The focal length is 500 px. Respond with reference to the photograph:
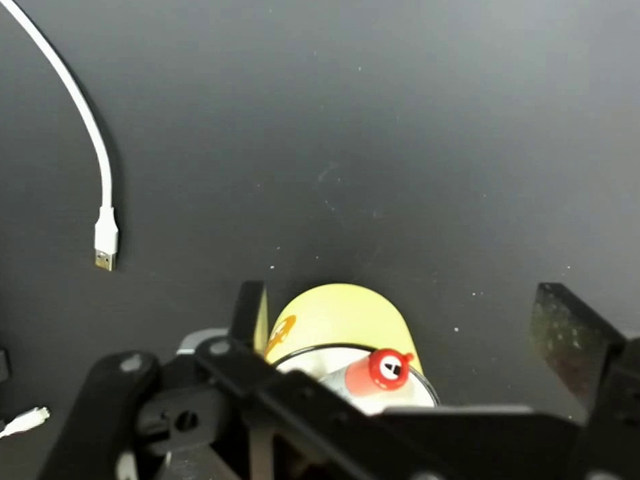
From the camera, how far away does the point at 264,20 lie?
262 mm

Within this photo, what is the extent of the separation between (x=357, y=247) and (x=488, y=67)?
122 millimetres

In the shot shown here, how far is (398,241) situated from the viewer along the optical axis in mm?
299

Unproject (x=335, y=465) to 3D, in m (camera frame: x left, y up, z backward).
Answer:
(-0.002, -0.034, -0.076)

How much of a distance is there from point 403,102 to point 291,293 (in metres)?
0.132

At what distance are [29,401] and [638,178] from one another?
0.416 m

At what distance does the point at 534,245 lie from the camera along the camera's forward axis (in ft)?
0.976

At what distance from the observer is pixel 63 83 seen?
276 mm

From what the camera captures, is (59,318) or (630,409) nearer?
(630,409)

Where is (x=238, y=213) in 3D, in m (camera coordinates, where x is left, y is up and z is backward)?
(0.049, 0.016, -0.297)

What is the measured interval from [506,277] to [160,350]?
8.94 inches

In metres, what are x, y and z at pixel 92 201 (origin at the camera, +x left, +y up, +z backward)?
(0.137, 0.024, -0.297)

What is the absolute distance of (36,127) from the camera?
0.931ft

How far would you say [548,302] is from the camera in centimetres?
15.2

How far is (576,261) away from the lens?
30.0cm

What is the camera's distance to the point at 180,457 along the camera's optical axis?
35.8 centimetres

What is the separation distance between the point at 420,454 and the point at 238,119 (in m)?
0.235

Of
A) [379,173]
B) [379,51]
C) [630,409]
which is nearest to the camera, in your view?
[630,409]

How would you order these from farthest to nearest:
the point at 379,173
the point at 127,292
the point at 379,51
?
the point at 127,292 > the point at 379,173 > the point at 379,51

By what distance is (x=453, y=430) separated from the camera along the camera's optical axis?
0.299ft

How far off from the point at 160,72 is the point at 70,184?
8.8 cm
